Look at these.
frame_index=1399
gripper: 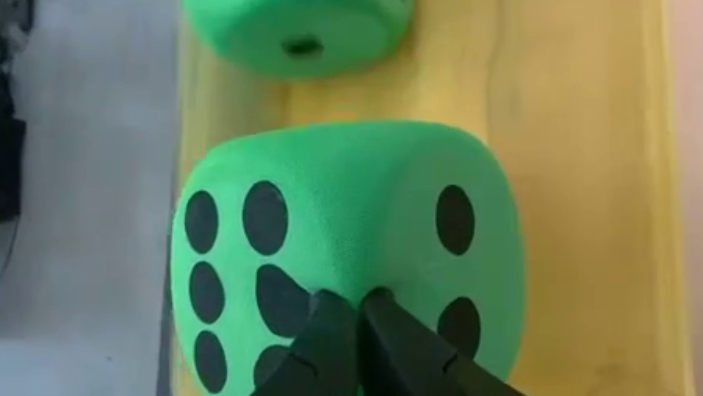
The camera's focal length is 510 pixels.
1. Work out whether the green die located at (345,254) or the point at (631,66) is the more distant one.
the point at (631,66)
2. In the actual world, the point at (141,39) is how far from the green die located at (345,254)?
~196.5 centimeters
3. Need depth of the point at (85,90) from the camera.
~198.7 centimeters
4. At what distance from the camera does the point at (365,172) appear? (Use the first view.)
~10.7 centimeters
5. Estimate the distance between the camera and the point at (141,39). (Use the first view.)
~181.3 centimeters
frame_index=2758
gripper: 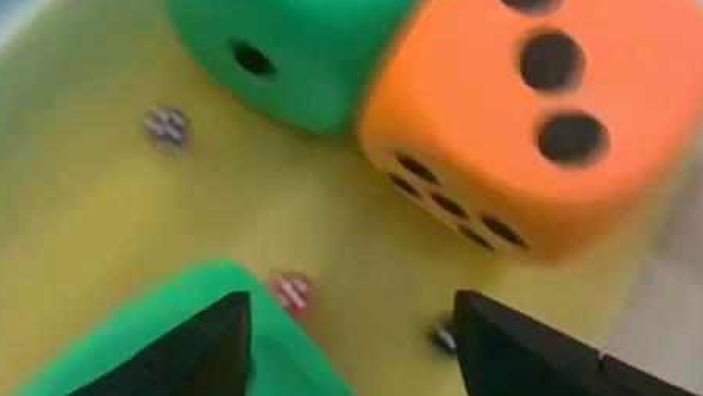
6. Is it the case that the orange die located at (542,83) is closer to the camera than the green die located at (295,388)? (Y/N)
N
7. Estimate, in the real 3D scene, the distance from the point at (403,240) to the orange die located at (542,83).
~9.2 centimeters
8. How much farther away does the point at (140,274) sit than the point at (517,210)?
~5.2 centimeters
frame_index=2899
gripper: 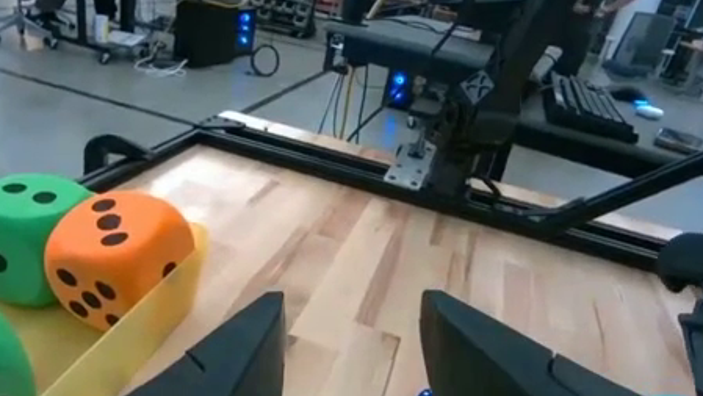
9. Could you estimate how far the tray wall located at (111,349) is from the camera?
~28.9 centimeters
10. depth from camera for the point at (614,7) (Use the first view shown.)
~19.8 centimeters
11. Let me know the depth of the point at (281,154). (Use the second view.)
~21.6 centimeters
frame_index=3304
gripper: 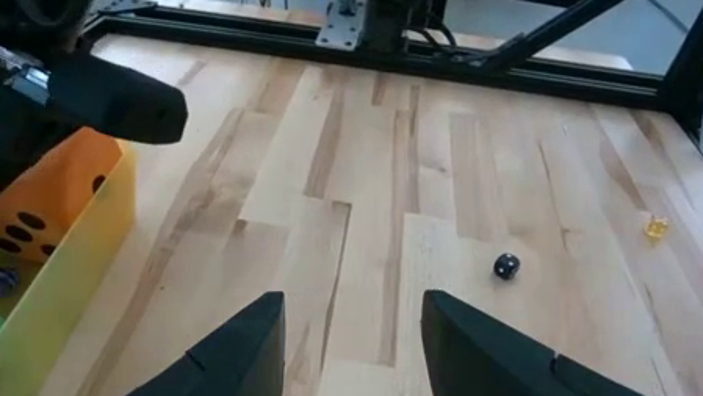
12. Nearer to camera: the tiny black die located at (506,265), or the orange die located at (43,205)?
the orange die
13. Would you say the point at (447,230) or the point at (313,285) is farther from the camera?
the point at (447,230)
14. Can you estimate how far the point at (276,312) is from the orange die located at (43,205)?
~25.5 centimeters
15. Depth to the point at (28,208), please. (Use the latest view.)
~28.2 centimeters
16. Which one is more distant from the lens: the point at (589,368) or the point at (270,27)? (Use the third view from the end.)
the point at (270,27)
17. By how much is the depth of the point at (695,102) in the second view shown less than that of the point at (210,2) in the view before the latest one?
443.0 centimeters
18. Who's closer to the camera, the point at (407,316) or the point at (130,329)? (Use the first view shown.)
the point at (407,316)
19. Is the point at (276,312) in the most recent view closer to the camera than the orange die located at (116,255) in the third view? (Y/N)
Y
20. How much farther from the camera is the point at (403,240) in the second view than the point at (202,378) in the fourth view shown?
15.0 centimeters
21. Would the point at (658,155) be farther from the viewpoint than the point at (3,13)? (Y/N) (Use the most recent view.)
Y
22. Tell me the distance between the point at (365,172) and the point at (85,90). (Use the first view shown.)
~221.3 centimeters
